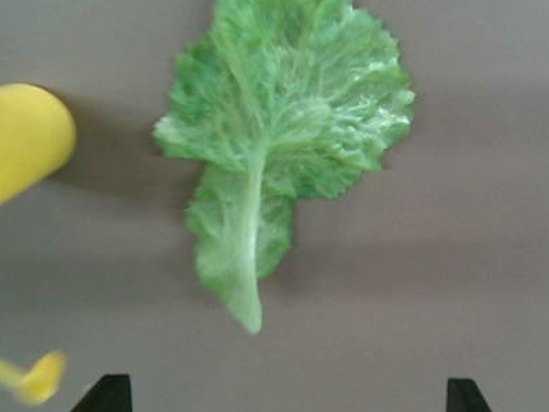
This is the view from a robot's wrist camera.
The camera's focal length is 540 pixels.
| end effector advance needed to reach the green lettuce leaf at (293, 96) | 105 millimetres |
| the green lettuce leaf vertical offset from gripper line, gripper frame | up by 95 millimetres |
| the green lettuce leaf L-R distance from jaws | left by 5 millimetres |
